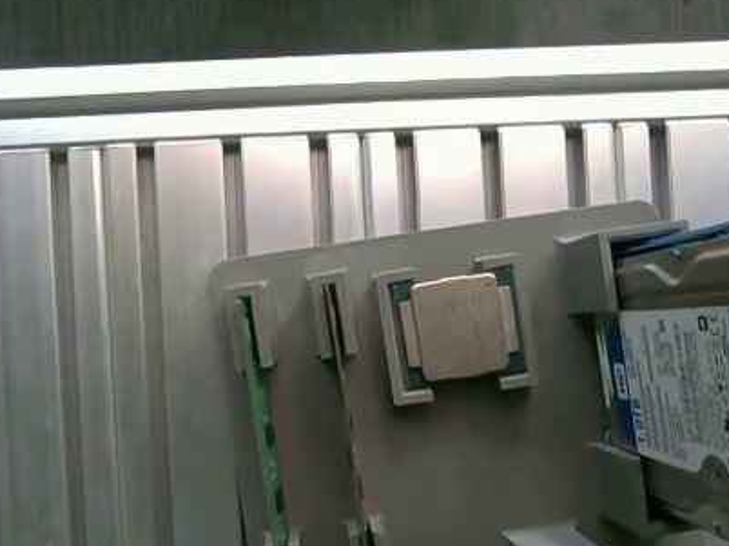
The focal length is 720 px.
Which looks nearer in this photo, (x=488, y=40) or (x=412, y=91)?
(x=412, y=91)

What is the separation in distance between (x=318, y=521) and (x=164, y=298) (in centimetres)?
12.2

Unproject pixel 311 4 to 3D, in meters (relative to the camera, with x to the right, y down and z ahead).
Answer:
(-0.090, -0.444, 1.219)

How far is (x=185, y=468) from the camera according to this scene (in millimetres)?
313

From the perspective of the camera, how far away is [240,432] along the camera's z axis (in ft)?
1.033

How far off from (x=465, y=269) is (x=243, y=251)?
0.101 m

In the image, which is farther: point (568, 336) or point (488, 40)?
point (488, 40)

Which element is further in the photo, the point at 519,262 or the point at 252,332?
the point at 519,262

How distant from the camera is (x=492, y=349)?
312 mm

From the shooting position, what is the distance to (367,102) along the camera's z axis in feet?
1.120

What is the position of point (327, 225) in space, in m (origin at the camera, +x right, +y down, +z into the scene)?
(-0.017, -0.021, 0.331)

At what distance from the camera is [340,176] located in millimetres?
333

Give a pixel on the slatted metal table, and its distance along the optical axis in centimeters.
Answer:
[13, 430], 30.7 centimeters

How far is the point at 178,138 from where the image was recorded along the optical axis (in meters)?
0.328

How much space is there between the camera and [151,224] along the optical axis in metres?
0.323

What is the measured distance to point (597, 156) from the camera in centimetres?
34.5

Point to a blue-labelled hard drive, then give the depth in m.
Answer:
[720,403], 0.235 m

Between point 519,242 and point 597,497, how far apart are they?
0.122 metres

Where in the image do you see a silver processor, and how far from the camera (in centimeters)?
(457, 327), 31.2 centimeters

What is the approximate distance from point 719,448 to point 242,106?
0.241 metres
